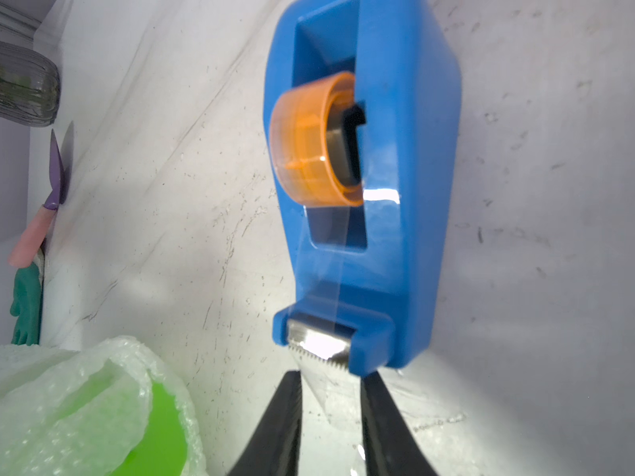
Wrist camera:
The distance between the lens and the green glove at (25, 305) is forty-six centimetres.
Measured point to point, the blue tape dispenser at (400, 206) and the surface at (355, 209) are two centimetres apart.
Along the camera's viewing axis, the blue tape dispenser at (400, 206) is eight centimetres out.
